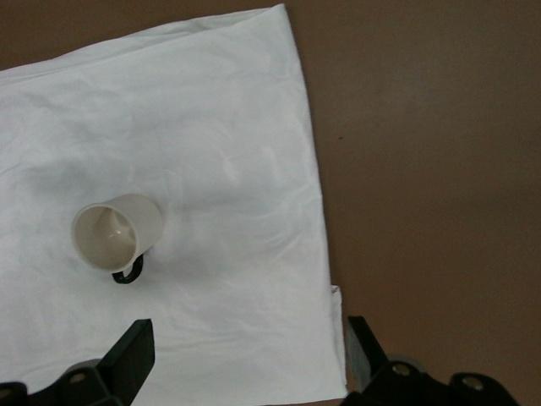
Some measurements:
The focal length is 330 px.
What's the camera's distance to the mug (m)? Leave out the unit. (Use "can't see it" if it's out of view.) 0.496
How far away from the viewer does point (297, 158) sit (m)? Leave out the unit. 0.479
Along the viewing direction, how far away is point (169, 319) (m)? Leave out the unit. 0.523
